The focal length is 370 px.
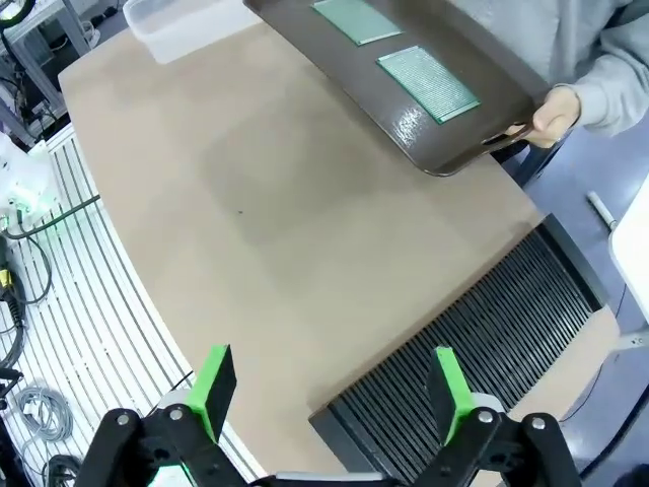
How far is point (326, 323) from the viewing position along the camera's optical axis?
49.2cm

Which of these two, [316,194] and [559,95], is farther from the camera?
[316,194]

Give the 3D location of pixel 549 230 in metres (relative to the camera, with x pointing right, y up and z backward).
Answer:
(0.358, 0.034, -0.499)

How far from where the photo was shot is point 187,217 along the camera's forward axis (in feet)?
1.747

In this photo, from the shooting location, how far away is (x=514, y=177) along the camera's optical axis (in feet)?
4.578

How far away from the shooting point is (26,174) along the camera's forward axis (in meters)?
0.615

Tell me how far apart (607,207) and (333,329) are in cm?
186.5

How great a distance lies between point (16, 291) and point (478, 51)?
1.006 metres

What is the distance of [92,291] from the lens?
625 millimetres

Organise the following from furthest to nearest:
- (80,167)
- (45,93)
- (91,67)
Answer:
(45,93) > (80,167) > (91,67)

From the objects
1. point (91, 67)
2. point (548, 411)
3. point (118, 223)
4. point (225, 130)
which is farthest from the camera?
point (91, 67)

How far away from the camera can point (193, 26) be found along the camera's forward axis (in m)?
0.569

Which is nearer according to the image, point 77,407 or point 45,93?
point 77,407

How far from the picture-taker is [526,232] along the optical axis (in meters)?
0.544

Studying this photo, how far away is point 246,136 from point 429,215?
12.78 inches

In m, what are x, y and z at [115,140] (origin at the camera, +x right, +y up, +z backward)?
(-0.386, 0.207, -0.574)

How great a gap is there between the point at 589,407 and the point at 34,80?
3.026 metres

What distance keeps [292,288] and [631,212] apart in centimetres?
70.5

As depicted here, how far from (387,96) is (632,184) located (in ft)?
7.044

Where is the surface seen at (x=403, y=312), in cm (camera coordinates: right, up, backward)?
(11.2, -8.5, -49.9)

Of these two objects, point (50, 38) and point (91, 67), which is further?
point (50, 38)

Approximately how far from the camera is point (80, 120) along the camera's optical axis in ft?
1.932

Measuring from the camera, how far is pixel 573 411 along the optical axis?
3.963 feet
